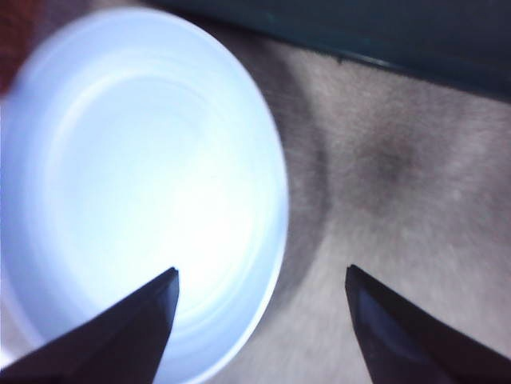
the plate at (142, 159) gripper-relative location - 2.8 in to the left, 0.5 in up, 4.0 in forward
